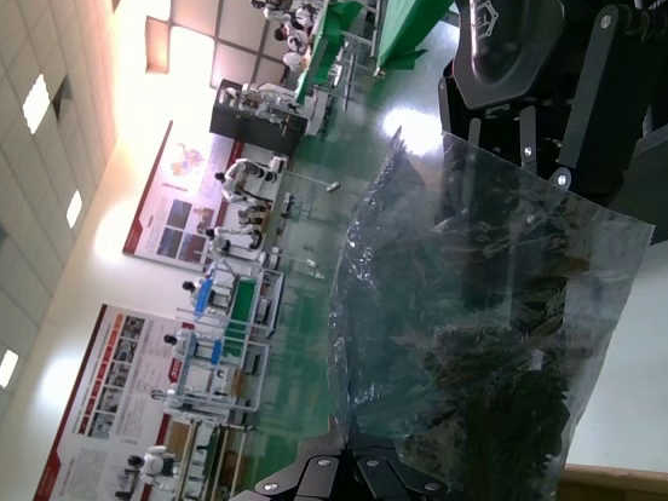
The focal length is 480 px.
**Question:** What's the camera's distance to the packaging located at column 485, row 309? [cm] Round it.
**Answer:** 19

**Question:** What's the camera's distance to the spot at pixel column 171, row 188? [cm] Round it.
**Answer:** 813

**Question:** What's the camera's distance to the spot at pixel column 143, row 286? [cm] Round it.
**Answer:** 759

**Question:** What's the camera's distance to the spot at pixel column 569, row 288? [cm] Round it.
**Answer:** 20

